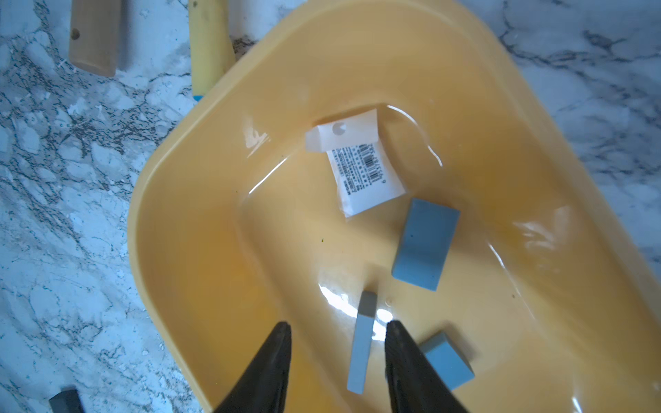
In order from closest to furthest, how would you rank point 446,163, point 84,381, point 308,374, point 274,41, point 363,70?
point 274,41, point 363,70, point 446,163, point 308,374, point 84,381

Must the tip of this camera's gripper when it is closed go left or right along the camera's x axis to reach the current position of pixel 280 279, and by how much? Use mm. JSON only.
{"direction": "left", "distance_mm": 36}

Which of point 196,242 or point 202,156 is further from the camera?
point 196,242

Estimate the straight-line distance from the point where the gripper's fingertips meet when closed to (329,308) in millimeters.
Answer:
59

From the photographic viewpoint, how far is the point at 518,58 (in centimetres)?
11.8

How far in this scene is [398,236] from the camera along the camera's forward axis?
138 mm

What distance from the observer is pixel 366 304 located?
13.5cm

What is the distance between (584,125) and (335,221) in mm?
136

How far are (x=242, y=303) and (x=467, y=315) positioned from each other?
13.5cm

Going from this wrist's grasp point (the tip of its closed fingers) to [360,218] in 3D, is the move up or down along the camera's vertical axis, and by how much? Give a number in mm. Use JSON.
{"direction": "up", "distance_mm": 43}

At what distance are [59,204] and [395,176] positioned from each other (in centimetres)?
28.9

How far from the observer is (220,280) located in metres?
0.140

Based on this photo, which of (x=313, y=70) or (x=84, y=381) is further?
(x=84, y=381)

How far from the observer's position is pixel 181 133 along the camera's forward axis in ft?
0.301

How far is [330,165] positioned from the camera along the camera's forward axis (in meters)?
0.143

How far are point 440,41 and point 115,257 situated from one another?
268mm

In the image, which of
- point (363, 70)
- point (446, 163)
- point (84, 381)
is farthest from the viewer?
point (84, 381)

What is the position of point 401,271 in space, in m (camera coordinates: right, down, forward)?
(0.039, 0.035, 0.130)

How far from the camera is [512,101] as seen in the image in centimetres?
7.2

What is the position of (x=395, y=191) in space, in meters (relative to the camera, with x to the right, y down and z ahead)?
(0.035, -0.007, 0.128)

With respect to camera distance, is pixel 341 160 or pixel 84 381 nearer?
pixel 341 160

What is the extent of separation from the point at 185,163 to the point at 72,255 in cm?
20.9

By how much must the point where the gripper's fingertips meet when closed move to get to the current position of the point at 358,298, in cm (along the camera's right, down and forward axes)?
(1.6, 0.5, 5.2)

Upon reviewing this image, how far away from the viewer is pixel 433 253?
4.90 inches

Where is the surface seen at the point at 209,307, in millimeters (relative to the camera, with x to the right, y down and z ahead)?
(-68, 53, 128)

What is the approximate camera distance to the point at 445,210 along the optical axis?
12.1 cm

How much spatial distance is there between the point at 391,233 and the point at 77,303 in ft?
0.954
